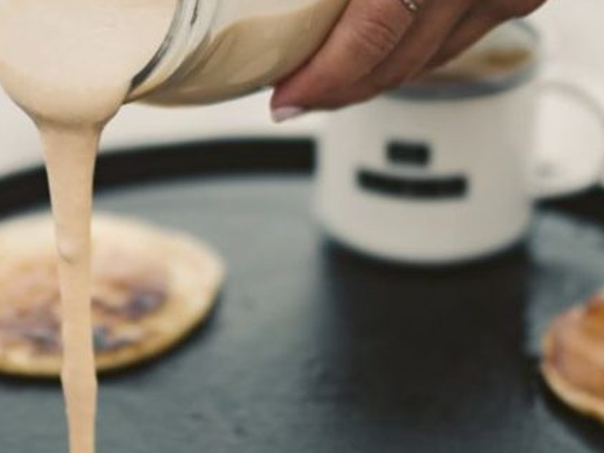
100 mm: is the white enamel mug wider than that?

Nope

Give the true size of the white enamel mug along its longest axis.

112 mm

Give me the direct distance from the white enamel mug @ (x=453, y=158) to the cooked pancake @ (x=23, y=295).

166 mm

What is the distance between the camera and the cooked pancake @ (x=23, y=295)?

807 mm

